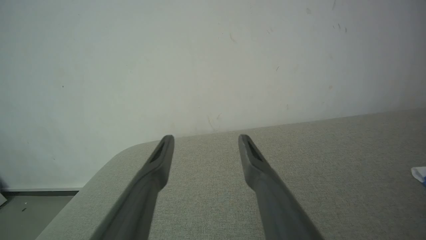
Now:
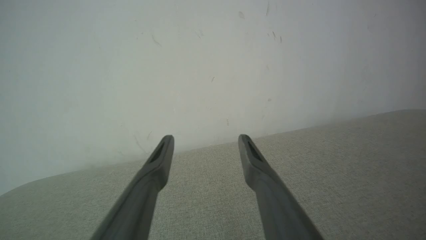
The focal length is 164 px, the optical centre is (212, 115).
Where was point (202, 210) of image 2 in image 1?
[279, 161]
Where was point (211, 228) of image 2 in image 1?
[287, 171]
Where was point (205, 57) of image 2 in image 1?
[272, 50]
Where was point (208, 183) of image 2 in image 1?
[279, 147]
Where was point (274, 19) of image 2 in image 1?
[340, 12]
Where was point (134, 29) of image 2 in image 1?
[216, 30]
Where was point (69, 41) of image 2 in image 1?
[169, 42]
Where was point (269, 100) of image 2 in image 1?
[329, 88]
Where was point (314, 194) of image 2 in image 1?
[370, 158]
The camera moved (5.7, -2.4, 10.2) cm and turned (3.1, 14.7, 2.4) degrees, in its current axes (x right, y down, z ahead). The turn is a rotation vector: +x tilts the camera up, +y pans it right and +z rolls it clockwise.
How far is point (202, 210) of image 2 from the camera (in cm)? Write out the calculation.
Same point in image 1: (279, 161)
Lens distortion: small
With the camera's turn undone = (279, 161) rotated by (-3.1, -14.7, -2.4) degrees = (236, 165)
Parallax in y = 165 - 210 = -45 px
Pixels from centre = 165 - 115 = 50 px
Depth = (focal length * move down - pixels from centre * move ahead) / parallax = (164 * (-2.4) - 50 * 10.2) / (-45) = (-393.6 - 510) / (-45) = -903.6 / (-45) = 20.1 cm
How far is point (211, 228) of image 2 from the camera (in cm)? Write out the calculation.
Same point in image 1: (287, 171)
Lens distortion: small
With the camera's turn undone = (287, 171) rotated by (-3.1, -14.7, -2.4) degrees = (244, 174)
Parallax in y = 174 - 228 = -54 px
Pixels from centre = 174 - 115 = 59 px
Depth = (focal length * move down - pixels from centre * move ahead) / parallax = (164 * (-2.4) - 59 * 10.2) / (-54) = (-393.6 - 601.8) / (-54) = -995.4 / (-54) = 18.4 cm
